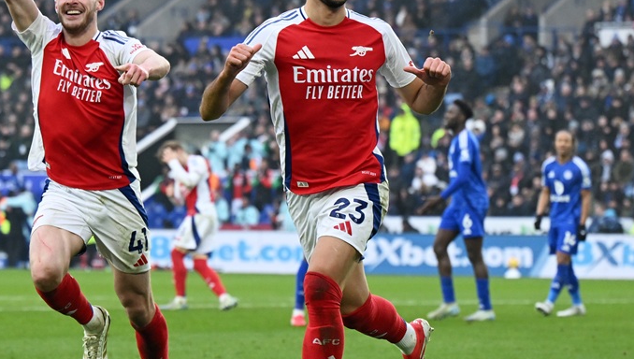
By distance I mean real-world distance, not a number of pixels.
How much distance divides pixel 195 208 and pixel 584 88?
1497 cm

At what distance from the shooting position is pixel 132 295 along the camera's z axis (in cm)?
799

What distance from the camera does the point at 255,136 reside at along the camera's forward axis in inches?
1451

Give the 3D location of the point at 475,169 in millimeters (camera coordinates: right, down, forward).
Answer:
(1810, -112, 17864)

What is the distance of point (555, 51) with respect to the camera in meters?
35.1

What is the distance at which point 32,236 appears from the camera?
805 centimetres

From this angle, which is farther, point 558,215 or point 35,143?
point 558,215

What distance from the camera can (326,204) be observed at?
24.3 feet

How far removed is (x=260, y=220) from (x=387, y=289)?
1015cm

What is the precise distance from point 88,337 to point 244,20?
33.3 meters

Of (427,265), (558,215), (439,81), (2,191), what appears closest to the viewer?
(439,81)

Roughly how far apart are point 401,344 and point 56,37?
2.41 meters

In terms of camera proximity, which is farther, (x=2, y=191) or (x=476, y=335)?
(x=2, y=191)

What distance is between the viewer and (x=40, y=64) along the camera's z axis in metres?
8.20

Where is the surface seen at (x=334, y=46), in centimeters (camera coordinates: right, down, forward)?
(8, -64, 751)

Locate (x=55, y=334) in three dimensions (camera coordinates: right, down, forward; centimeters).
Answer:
(-261, 155, 1568)

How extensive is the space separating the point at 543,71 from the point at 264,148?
6.49m

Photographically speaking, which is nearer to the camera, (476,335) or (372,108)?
(372,108)

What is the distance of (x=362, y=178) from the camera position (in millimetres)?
7459

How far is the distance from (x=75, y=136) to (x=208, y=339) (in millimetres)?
7209

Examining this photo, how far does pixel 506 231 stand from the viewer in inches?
1211

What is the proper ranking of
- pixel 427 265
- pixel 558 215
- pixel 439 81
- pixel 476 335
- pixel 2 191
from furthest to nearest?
pixel 2 191, pixel 427 265, pixel 558 215, pixel 476 335, pixel 439 81

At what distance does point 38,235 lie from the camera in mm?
7930
